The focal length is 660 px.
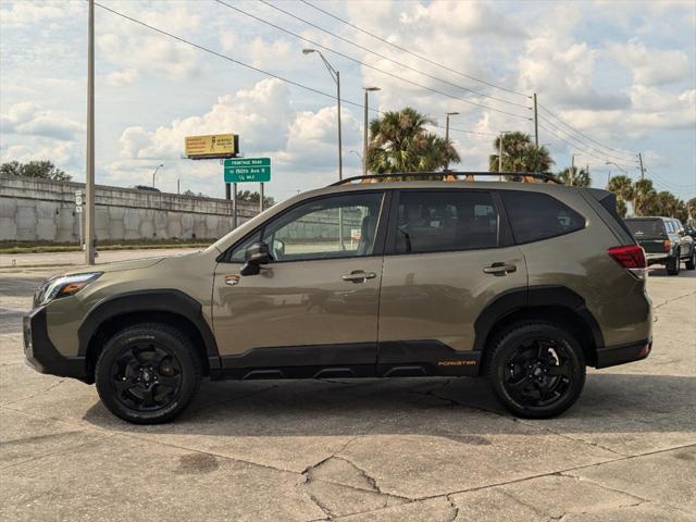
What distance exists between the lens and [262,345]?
4.75m

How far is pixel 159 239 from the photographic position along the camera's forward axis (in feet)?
200

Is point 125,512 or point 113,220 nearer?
point 125,512

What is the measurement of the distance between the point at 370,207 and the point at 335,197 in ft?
0.91

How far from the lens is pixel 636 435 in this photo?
462 cm

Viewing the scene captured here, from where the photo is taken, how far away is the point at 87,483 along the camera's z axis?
374cm

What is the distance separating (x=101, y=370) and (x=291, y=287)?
1.50m

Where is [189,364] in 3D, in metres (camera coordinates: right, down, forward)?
(-1.15, 0.75, 4.77)

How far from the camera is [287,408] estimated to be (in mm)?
5363

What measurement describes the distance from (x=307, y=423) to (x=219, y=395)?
118 centimetres

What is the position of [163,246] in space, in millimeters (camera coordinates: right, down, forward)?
(-14235, -1134, 50781)

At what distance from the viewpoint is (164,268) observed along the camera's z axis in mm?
4824

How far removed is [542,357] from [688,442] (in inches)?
43.4

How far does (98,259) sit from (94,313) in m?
28.0

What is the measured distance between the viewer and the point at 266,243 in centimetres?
489

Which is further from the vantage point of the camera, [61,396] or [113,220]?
[113,220]

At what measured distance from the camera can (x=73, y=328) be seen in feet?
15.7

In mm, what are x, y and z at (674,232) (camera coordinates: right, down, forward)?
(10234, -903, 20594)

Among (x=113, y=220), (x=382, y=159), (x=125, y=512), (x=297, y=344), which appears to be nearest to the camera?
(x=125, y=512)

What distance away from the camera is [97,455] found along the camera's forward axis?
13.9ft

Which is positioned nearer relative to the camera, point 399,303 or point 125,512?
point 125,512

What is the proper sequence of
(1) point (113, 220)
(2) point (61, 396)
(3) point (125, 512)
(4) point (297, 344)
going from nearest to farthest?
(3) point (125, 512) < (4) point (297, 344) < (2) point (61, 396) < (1) point (113, 220)

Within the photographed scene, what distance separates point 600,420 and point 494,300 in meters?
1.25
